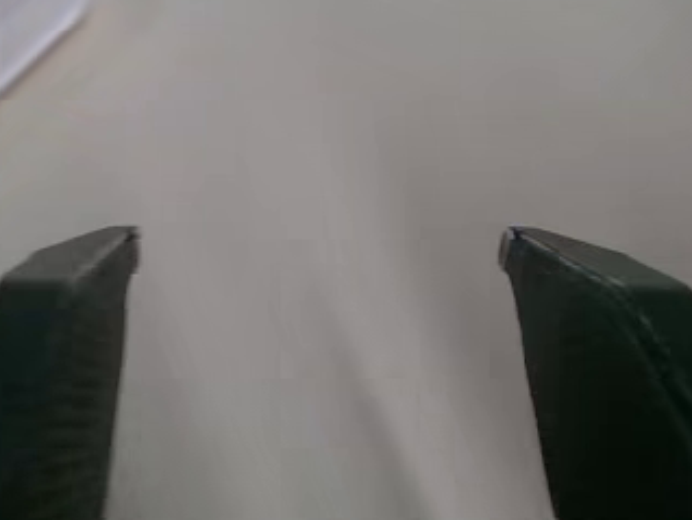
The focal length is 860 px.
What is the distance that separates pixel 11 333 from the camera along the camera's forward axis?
6.7 cm

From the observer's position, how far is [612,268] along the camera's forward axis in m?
0.08

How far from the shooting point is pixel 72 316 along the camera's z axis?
0.07m

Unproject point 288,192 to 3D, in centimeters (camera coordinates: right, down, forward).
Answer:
(-1.2, -1.4, 17.0)

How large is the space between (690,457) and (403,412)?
9.2 centimetres

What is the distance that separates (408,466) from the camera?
0.15m

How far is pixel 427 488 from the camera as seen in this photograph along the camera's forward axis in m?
0.15

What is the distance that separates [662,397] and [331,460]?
0.09 meters

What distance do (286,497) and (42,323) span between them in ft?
0.28

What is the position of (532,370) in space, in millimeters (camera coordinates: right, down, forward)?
(20, 12, 95)

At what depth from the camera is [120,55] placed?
18.7cm

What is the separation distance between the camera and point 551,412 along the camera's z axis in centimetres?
8.8

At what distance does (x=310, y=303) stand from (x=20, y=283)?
91 mm

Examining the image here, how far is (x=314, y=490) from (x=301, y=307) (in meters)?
0.03

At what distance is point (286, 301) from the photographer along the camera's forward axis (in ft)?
0.53

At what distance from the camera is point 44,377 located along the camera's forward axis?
0.213 ft

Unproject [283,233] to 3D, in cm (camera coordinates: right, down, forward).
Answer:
(-1.2, -0.5, 16.6)
